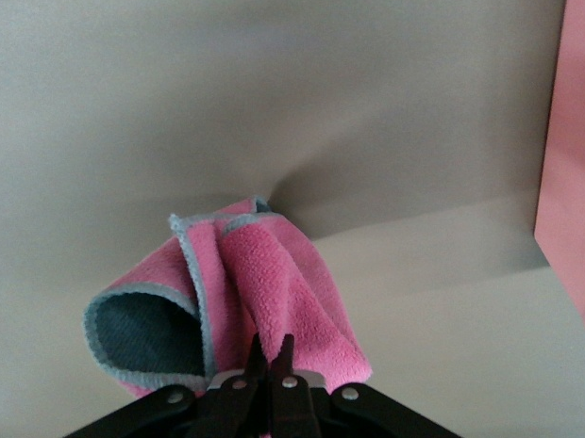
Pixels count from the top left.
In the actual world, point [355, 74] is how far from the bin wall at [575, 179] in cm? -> Straight line: 15.4 cm.
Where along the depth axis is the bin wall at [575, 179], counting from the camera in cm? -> Depth: 22.5 cm.
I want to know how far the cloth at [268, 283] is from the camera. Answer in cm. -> It's 15.2 cm away.
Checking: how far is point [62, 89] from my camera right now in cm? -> 25.1 cm or so.
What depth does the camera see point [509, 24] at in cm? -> 21.7 cm from the camera.
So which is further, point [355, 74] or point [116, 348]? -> Point [355, 74] is more distant.
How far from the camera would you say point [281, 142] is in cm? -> About 27.1 cm.
